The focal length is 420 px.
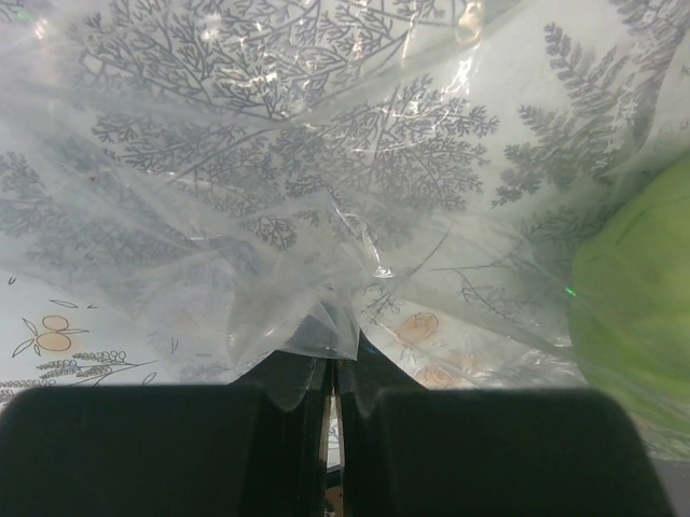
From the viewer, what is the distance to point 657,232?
0.386 ft

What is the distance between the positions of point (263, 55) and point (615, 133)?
10.5cm

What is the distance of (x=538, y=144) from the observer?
0.126 m

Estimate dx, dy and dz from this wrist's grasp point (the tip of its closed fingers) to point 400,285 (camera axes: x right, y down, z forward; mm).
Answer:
(25, -9, 9)

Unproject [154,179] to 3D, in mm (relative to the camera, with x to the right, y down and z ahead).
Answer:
(-51, -23, 118)

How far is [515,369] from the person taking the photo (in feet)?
0.677

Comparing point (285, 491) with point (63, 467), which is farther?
point (285, 491)

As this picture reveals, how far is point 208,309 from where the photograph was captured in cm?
15.4

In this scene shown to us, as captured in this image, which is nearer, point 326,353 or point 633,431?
point 633,431

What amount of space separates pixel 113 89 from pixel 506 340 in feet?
0.576

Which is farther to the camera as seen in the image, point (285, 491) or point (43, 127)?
point (43, 127)

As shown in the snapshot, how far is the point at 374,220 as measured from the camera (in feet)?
0.449

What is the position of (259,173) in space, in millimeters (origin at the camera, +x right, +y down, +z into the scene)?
(-22, -25, 121)

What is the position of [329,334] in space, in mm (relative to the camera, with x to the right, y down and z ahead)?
(-2, 19, 109)

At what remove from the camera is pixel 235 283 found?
147 millimetres

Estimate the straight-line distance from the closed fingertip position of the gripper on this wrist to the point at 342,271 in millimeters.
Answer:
15

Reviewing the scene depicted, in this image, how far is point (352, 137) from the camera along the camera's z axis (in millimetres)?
117

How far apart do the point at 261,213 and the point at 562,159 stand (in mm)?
95

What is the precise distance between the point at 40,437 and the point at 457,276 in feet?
0.474

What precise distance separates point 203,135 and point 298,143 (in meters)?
0.025

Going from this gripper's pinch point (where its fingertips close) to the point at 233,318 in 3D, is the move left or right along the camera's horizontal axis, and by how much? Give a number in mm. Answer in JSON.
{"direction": "left", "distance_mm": 37}

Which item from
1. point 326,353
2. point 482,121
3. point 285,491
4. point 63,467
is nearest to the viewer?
point 63,467

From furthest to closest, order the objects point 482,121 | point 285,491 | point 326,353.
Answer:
point 482,121 → point 326,353 → point 285,491

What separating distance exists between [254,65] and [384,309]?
3.94 inches

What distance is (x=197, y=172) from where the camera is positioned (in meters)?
0.118

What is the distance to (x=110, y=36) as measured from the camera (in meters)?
0.094

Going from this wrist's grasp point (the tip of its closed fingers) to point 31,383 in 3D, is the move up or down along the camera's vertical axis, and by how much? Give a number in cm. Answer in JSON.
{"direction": "down", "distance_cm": 3.1}
